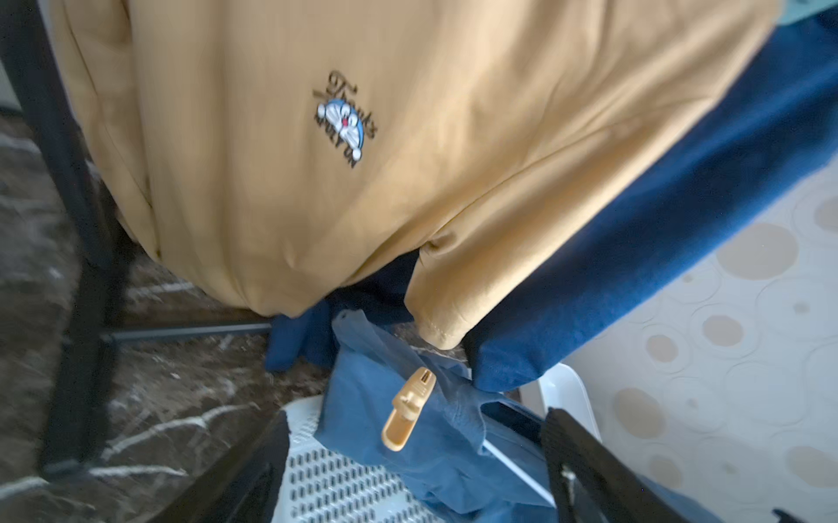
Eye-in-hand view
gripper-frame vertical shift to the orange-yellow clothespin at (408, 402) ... 5 cm down.
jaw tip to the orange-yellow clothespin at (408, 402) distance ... 7 cm.
